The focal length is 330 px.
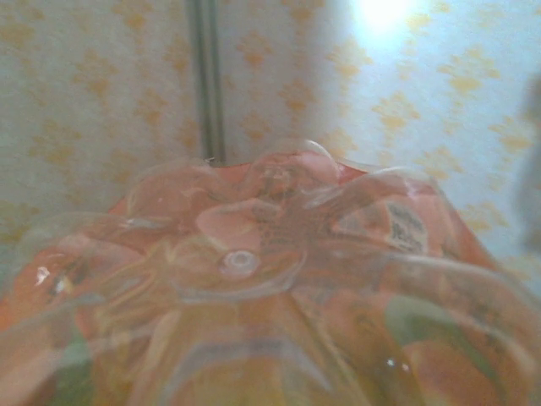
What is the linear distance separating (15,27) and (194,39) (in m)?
0.244

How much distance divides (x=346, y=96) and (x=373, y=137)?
0.225 feet

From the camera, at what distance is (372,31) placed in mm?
406

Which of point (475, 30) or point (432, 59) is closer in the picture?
point (475, 30)

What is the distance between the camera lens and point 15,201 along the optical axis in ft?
1.100

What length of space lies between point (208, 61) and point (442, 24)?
0.319 m

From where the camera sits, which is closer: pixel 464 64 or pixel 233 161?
pixel 464 64

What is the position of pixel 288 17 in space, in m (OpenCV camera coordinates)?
(0.030, -0.251, 0.445)

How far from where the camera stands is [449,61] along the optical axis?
0.383 metres

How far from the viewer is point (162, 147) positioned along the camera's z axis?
504 mm

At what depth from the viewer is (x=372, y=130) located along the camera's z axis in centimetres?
46.6

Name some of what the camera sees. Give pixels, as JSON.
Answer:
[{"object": "crushed bottle", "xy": [270, 279]}]

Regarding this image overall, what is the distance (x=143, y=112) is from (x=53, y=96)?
12.3cm

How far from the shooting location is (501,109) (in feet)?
1.253

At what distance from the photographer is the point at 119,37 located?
0.388 m

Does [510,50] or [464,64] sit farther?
[464,64]

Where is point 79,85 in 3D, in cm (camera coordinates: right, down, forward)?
(-20.5, -12.9, 36.1)

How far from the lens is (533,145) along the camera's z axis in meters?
0.384
